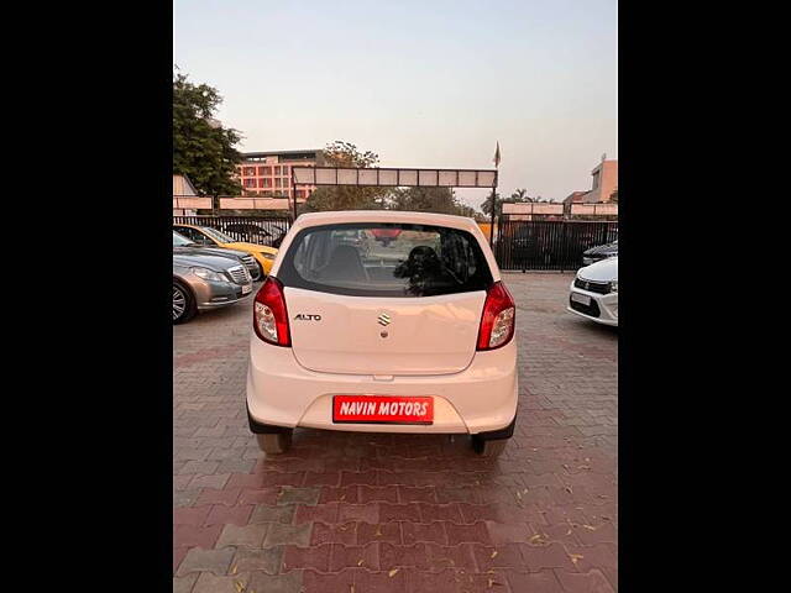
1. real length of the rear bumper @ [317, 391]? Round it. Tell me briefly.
It's about 1.5 m long.
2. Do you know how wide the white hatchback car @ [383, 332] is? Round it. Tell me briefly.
1.4 m, roughly.
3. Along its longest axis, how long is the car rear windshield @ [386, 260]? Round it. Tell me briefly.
around 1.2 m
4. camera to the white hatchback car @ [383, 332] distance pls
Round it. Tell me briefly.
The depth is 2.7 m.
